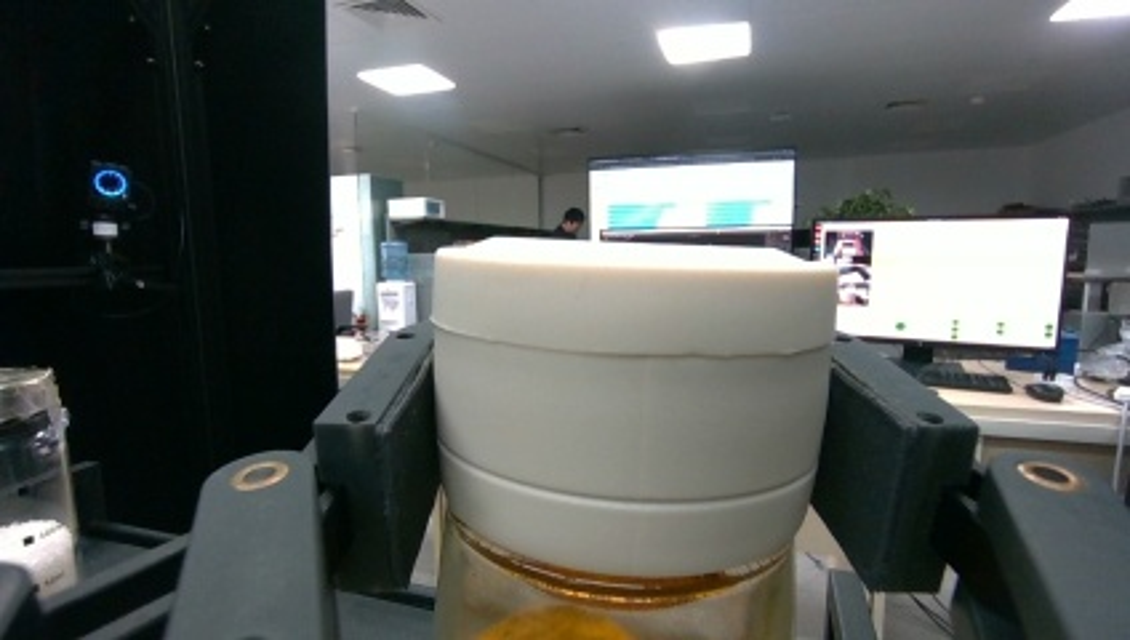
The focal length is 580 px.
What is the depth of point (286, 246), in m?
1.235
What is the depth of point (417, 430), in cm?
7.8
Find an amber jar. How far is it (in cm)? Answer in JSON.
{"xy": [627, 361], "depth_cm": 6.4}
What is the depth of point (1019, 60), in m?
3.497
